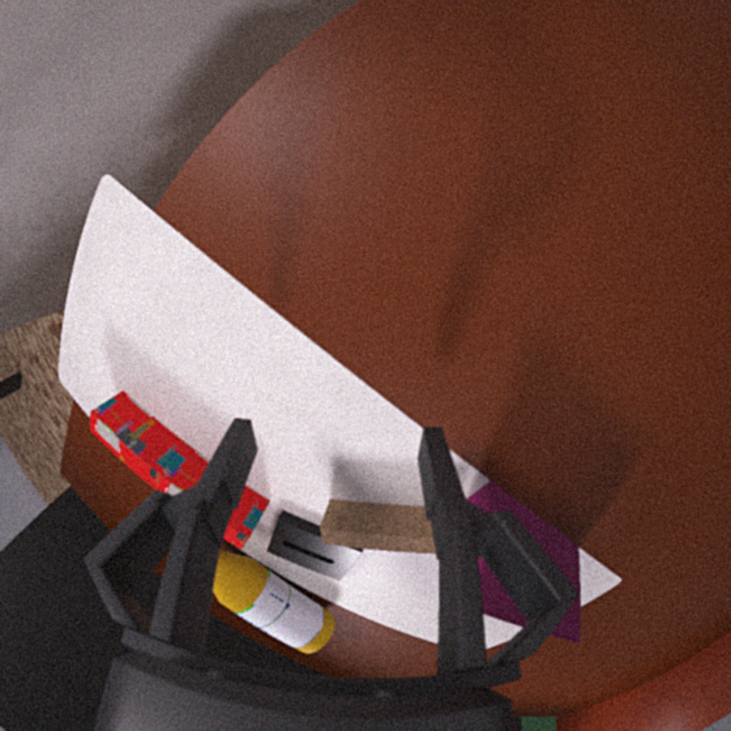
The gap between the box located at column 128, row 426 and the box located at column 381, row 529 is 45 millimetres.
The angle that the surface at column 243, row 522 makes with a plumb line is 0 deg.
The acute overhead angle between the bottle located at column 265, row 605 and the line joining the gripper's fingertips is 48 deg.
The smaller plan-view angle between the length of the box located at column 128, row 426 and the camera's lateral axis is 32 deg.
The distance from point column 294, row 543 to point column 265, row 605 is 73 millimetres.
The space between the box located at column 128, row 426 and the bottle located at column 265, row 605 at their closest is 51 millimetres.
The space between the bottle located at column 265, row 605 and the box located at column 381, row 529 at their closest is 97 millimetres.
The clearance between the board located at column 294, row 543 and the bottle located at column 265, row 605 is 25 millimetres.
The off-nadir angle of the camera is 23 deg.
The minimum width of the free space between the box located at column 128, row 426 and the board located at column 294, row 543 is 11 millimetres.
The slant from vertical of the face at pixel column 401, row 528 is 1 deg.
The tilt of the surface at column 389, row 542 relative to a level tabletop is 1 deg.
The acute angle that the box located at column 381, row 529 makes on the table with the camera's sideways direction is 1 deg.
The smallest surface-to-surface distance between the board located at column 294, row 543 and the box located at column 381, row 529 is 16 millimetres.
